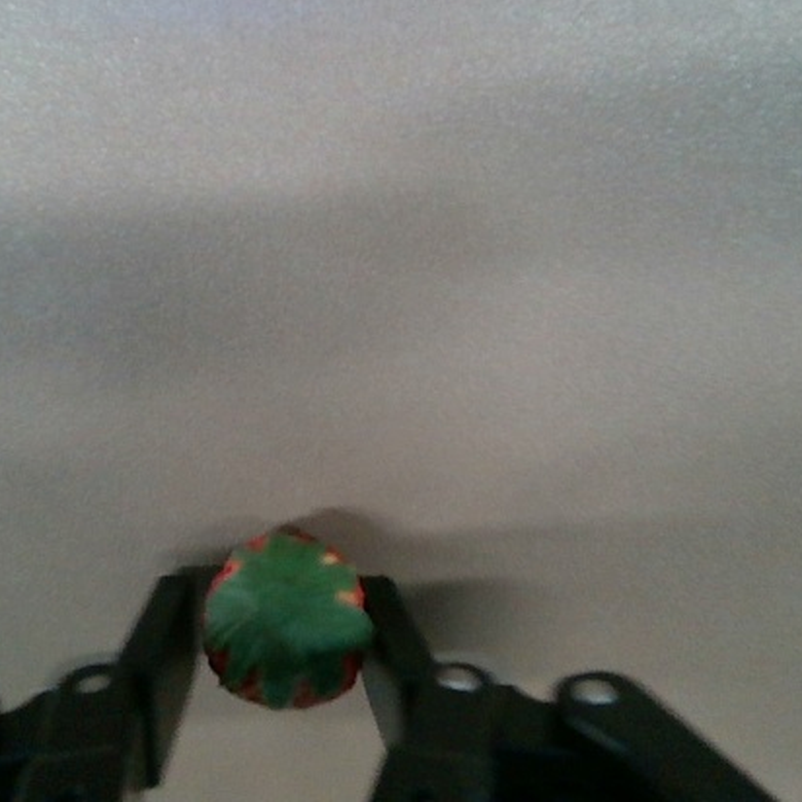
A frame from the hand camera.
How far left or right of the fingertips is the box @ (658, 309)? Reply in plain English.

I can't spot any box.

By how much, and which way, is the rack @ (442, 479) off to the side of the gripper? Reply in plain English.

I don't see the rack anywhere in the frame.

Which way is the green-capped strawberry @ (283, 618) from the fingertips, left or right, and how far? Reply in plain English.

0.002 m right.

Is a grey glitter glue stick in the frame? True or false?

False

